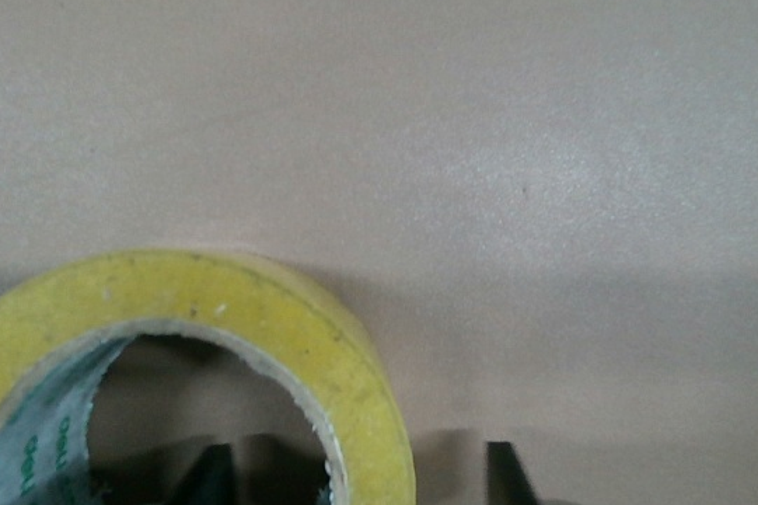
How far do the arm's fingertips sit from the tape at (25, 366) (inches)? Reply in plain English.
The distance from the fingertips to the tape at (25, 366) is 3.7 in.
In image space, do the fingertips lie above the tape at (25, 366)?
No.
